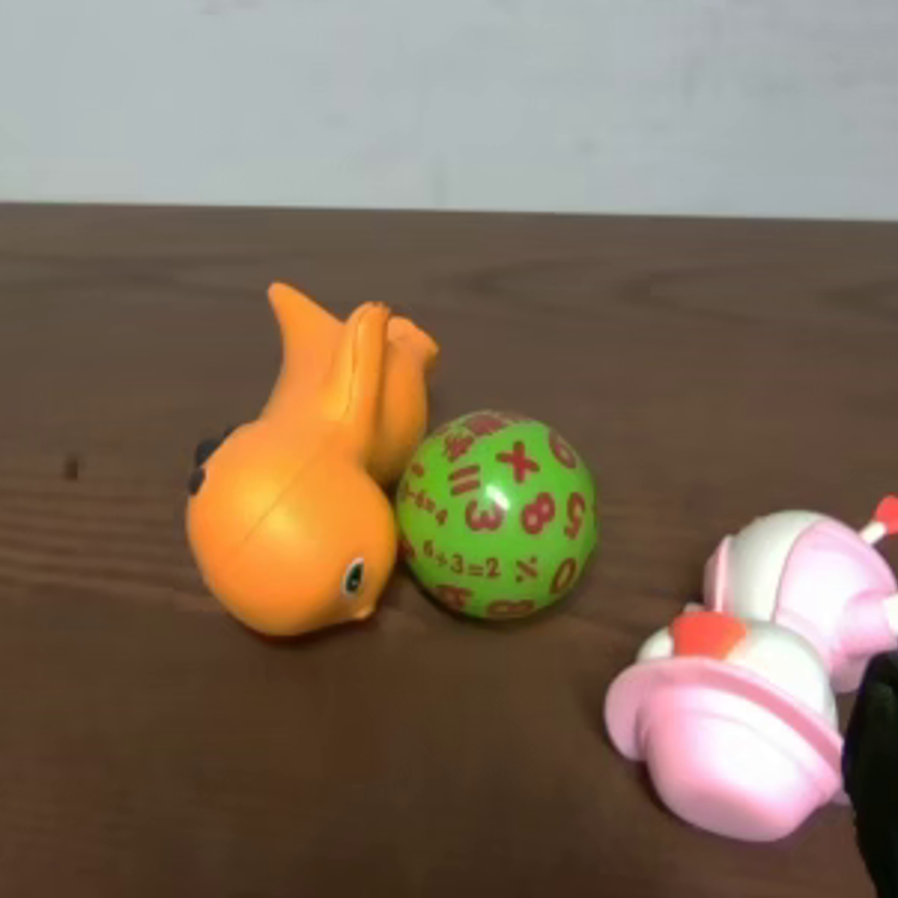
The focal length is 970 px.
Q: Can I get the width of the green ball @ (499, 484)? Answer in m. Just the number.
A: 0.062
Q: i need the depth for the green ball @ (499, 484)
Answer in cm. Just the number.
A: 29.6
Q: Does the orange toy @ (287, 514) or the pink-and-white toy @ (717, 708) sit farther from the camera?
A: orange toy
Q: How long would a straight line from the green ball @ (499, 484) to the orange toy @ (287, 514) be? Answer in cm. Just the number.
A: 6.5
